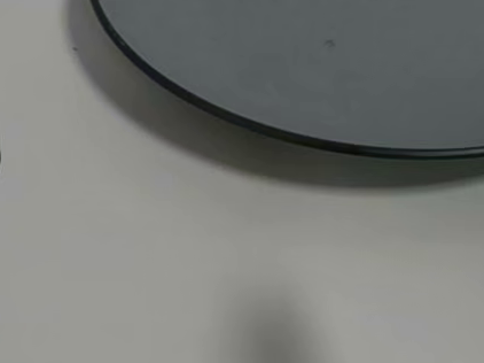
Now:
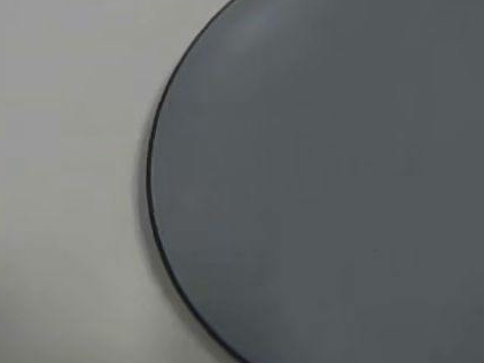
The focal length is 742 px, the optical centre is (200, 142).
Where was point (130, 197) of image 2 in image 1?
out of view
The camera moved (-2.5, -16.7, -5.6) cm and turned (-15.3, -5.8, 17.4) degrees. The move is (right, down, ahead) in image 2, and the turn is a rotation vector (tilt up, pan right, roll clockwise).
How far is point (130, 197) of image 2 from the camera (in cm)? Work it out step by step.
In image 1: out of view, so can't triangulate
Depth ≈ 36.2 cm
